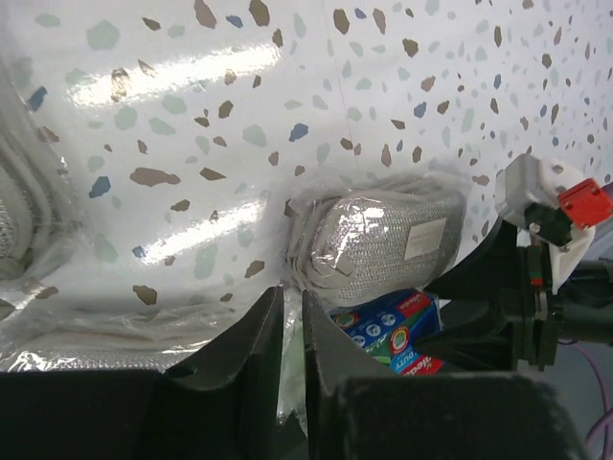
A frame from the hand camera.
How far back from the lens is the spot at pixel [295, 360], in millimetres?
329
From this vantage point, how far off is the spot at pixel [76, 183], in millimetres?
229
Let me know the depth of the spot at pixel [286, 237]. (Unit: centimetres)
31.0
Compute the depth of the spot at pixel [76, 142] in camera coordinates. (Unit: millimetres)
225
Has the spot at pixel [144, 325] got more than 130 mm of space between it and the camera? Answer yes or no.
Yes
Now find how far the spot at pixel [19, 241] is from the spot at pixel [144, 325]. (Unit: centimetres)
8.1
